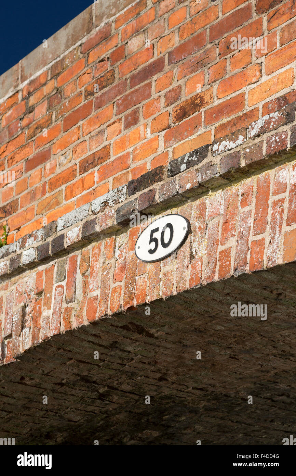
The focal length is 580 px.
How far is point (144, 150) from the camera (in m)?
3.148
